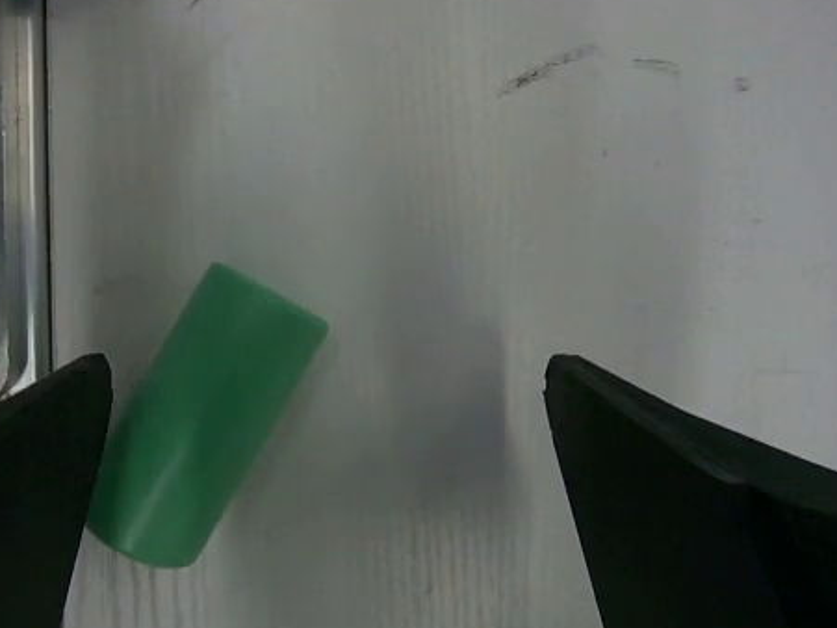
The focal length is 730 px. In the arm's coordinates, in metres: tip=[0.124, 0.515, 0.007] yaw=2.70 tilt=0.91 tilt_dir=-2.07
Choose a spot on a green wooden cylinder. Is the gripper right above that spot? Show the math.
Green wooden cylinder: at (206, 415)
Spot straight below the gripper: (326, 344)
Error right in the image ≈ -0.025 m
Error up in the image ≈ -0.012 m
Image right, in the arm's axes = (cos(yaw), sin(yaw)) = (cos(2.70), sin(2.70)) = (-0.904, 0.427)
Image up, in the arm's axes = (-sin(yaw), cos(yaw)) = (-0.427, -0.904)
Move = error right × image right + error up × image up = -0.025 × (-0.904, 0.427) + (-0.012) × (-0.427, -0.904) = (0.028, 0.000) m
New position = tip + move = (0.124, 0.515) + (0.028, 0.000) = (0.152, 0.515) m
Length of the move = √(0.028² + 0.000²) = 0.028 m
Lined up (within 0.02 m)? 0.028 ≥ 0.02, so no
